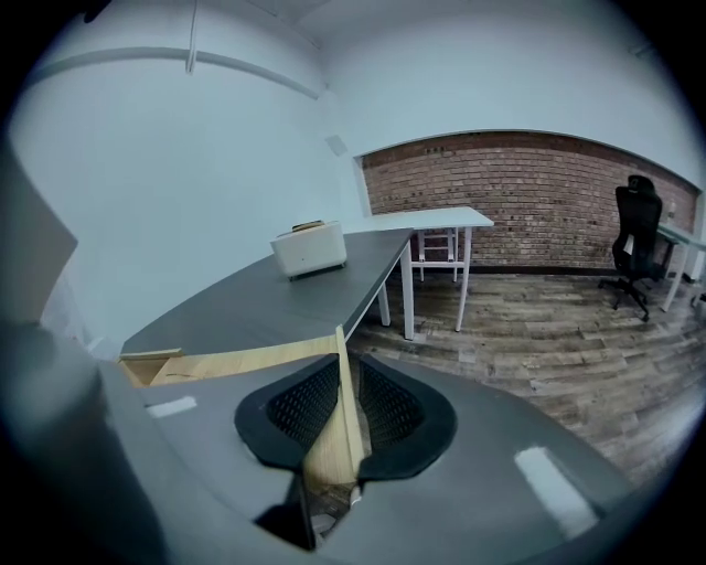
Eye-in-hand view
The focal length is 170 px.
how far away is pixel x=267, y=205 from the camera in this shot
Reply in plain English. The camera sees pixel x=267, y=205 at a depth of 92 cm.
Note to self: check how much farther pixel x=354, y=190 is from the camera than pixel x=455, y=300. Reply in plain English. The depth gap between pixel x=455, y=300 and the farther pixel x=354, y=190 is 24 cm.
Pick the nearer of pixel x=270, y=179 and pixel x=333, y=219. Reply in plain English. When pixel x=270, y=179 and pixel x=333, y=219 are compared by distance to the camera, the closer is pixel x=270, y=179.
distance camera pixel x=354, y=221
Reply in plain English. From the viewpoint of this photo, pixel x=354, y=221 is 147 cm away.
What's the distance to pixel x=472, y=244 from the camera position? Reply in plain English. The estimated depth of pixel x=472, y=244 from the camera is 148 cm.
How far is it from pixel x=270, y=179 over to pixel x=267, y=205? Reply in plain English. Going straight from pixel x=270, y=179 to pixel x=267, y=205 covers 19 cm.
